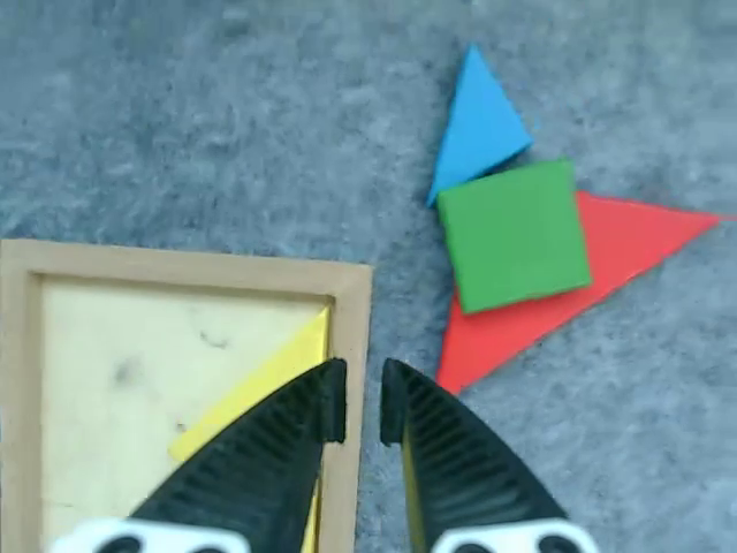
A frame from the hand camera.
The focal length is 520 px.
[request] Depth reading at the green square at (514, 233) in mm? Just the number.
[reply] 138
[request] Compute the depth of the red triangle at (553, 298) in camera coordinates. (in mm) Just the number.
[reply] 146
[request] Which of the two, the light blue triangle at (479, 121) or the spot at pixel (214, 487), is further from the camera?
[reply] light blue triangle at (479, 121)
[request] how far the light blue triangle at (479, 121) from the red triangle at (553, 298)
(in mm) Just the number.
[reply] 54
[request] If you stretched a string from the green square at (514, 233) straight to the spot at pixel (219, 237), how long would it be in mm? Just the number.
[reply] 93
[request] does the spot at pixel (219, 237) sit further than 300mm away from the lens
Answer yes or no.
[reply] no
